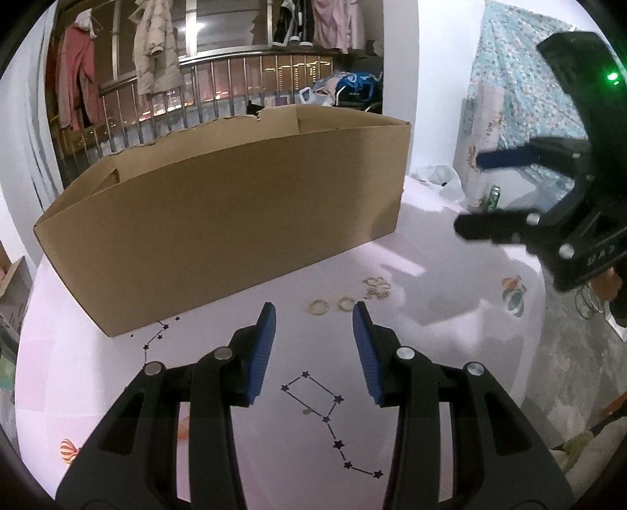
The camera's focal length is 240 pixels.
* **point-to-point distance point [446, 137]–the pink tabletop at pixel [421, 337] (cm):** 152.8
